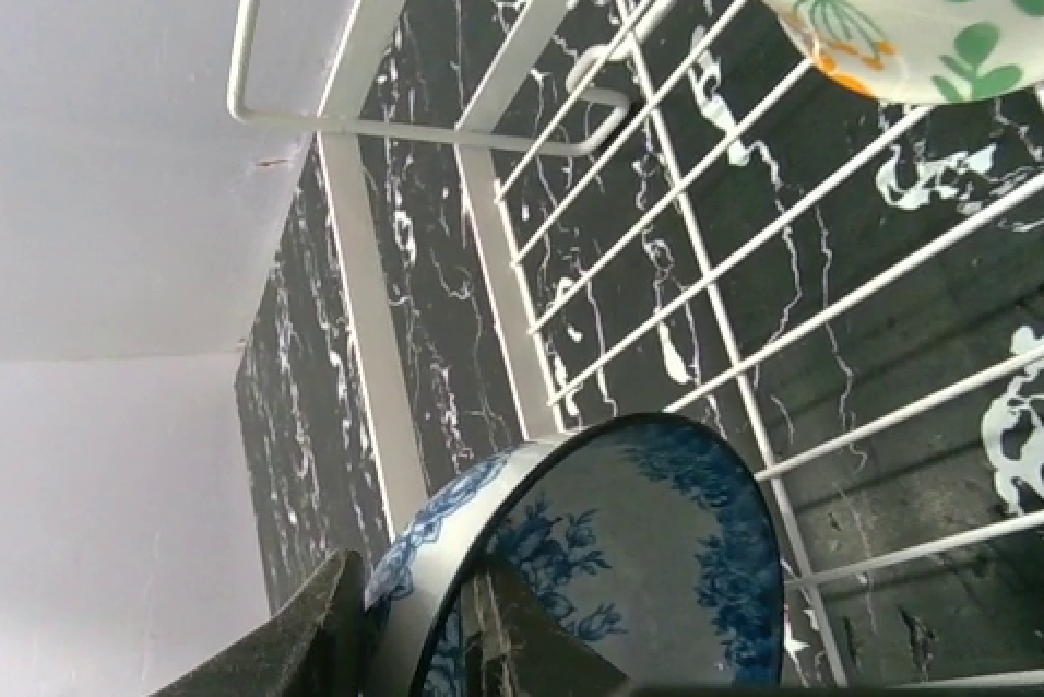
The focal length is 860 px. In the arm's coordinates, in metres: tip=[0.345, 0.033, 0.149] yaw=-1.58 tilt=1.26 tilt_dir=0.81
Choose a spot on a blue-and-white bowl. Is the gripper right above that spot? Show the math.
Blue-and-white bowl: pixel (632, 521)
Spot straight below the gripper: (951, 499)
Gap right in the picture ≈ -0.012 m
Gap up in the picture ≈ 0.001 m
Picture right, in the arm's axes = (cos(yaw), sin(yaw)) = (cos(-1.58), sin(-1.58)) = (-0.009, -1.000)
Picture up, in the arm's axes = (-sin(yaw), cos(yaw)) = (1.000, -0.009)
Move = gap right · picture right + gap up · picture up = -0.012 · (-0.009, -1.000) + 0.001 · (1.000, -0.009) = (0.001, 0.012) m
New position = tip + move = (0.345, 0.033) + (0.001, 0.012) = (0.346, 0.045) m
Distance to move = √(0.001² + 0.012²) = 0.012 m
Lined up (within 0.02 m)? 0.012 < 0.02, so yes
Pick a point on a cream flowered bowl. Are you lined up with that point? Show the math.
Cream flowered bowl: pixel (909, 18)
Spot straight below the gripper: (951, 499)
Gap right in the picture ≈ 0.038 m, ignoring height (the point only appears left of the landing spot because of the viewpoint)
Gap up in the picture ≈ 0.088 m
Picture right, in the arm's axes = (cos(yaw), sin(yaw)) = (cos(-1.58), sin(-1.58)) = (-0.009, -1.000)
Picture up, in the arm's axes = (-sin(yaw), cos(yaw)) = (1.000, -0.009)
Move = gap right · picture right + gap up · picture up = 0.038 · (-0.009, -1.000) + 0.088 · (1.000, -0.009) = (0.088, -0.039) m
New position = tip + move = (0.345, 0.033) + (0.088, -0.039) = (0.433, -0.006) m
Distance to move = √(0.088² + (-0.039)²) = 0.096 m
Lined up (within 0.02 m)? 0.096 ≥ 0.02, so no
